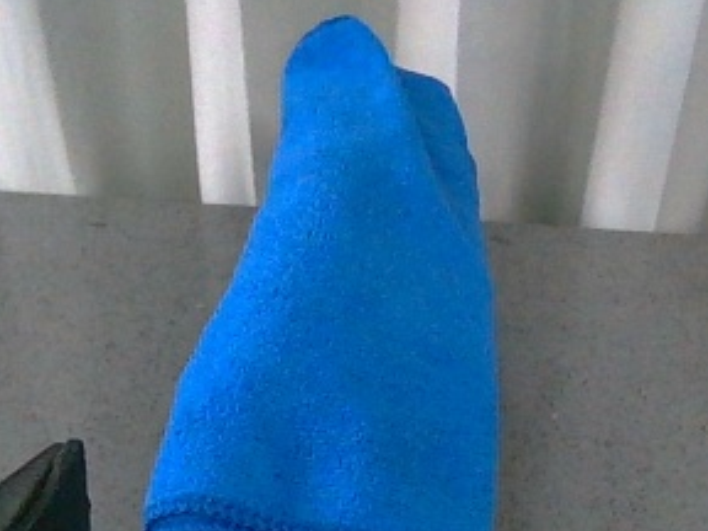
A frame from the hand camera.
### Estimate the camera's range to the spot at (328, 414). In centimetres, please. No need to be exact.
31 centimeters

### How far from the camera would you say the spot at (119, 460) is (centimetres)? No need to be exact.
49 centimeters

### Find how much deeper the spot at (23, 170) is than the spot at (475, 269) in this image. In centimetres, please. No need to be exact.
33 centimeters

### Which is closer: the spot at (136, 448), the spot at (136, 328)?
The spot at (136, 448)

